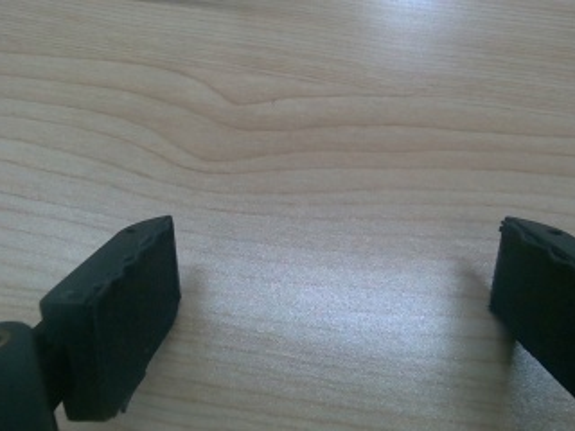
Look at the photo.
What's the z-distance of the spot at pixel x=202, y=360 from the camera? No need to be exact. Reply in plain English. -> The camera depth at the spot at pixel x=202, y=360 is 10 centimetres.
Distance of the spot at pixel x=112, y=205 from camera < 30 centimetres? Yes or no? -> Yes.
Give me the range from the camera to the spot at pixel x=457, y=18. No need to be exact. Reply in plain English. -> The spot at pixel x=457, y=18 lies at roughly 16 centimetres from the camera.
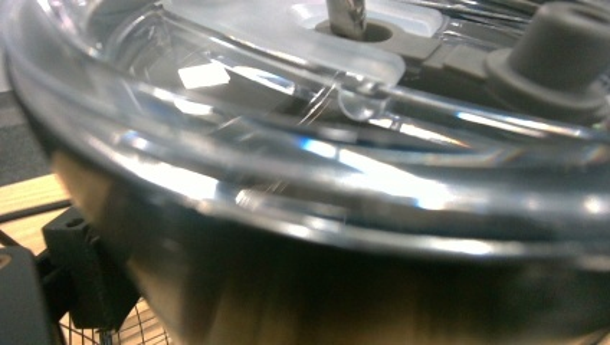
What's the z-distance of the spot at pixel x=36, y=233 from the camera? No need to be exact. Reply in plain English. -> The camera depth at the spot at pixel x=36, y=233 is 26 centimetres.
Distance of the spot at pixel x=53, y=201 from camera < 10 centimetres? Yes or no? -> No.
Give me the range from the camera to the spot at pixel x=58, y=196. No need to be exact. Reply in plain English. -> The spot at pixel x=58, y=196 lies at roughly 29 centimetres from the camera.
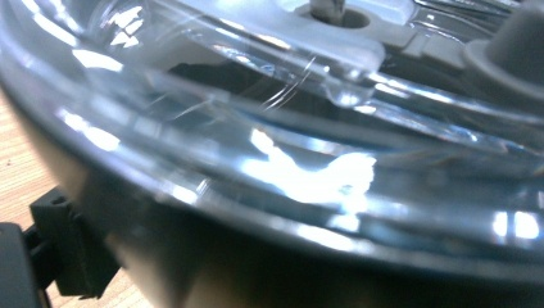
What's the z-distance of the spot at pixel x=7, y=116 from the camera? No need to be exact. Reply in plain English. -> The camera depth at the spot at pixel x=7, y=116 is 25 centimetres.
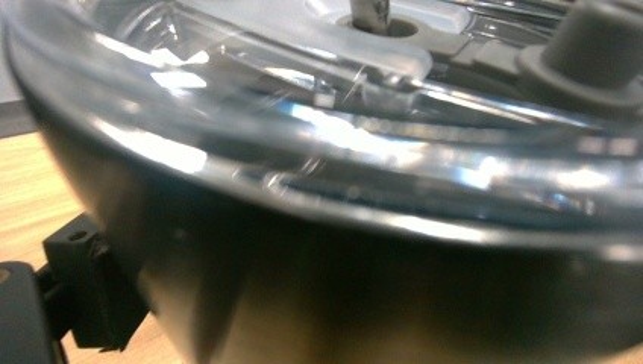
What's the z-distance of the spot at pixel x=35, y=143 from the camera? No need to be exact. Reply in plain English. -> The camera depth at the spot at pixel x=35, y=143 is 40 centimetres.
